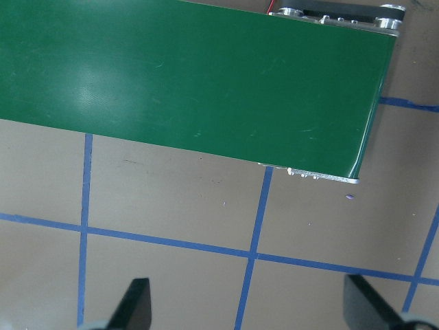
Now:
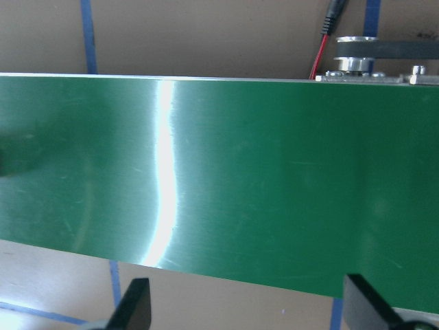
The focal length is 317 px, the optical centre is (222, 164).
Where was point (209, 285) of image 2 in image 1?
[173, 186]
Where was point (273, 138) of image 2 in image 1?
[240, 51]
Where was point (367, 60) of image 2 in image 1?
[298, 11]
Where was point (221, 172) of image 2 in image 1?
[203, 73]
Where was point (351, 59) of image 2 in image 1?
[289, 9]
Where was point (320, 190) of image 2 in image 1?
[266, 89]
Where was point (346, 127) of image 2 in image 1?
[285, 48]
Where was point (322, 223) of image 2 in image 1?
[266, 113]
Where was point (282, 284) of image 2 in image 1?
[236, 156]
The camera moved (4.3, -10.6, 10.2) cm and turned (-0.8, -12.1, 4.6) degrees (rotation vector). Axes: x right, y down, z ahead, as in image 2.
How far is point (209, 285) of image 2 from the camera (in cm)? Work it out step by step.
Same point in image 1: (173, 186)
Lens distortion: small
Without the rotation = (173, 186) rotated by (0.8, 12.1, -4.6) degrees = (242, 182)
Disparity in y = 182 - 285 = -103 px
Pixels from centre = 182 - 164 = 18 px
Depth = (focal length × move down - pixels from centre × move ahead) / disparity = (317 × (-10.6) - 18 × 10.2) / (-103) = (-3360.2 - 183.6) / (-103) = -3543.8 / (-103) = 34.4 cm
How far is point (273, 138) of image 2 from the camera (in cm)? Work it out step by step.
Same point in image 1: (240, 51)
Lens distortion: small
Without the rotation = (240, 51) rotated by (0.8, 12.1, -4.6) degrees = (299, 38)
Disparity in y = 38 - 138 = -100 px
Pixels from centre = 38 - 164 = -126 px
Depth = (focal length × move down - pixels from centre × move ahead) / disparity = (317 × (-10.6) - (-126) × 10.2) / (-100) = (-3360.2 - (-1285.2)) / (-100) = -2075 / (-100) = 20.8 cm
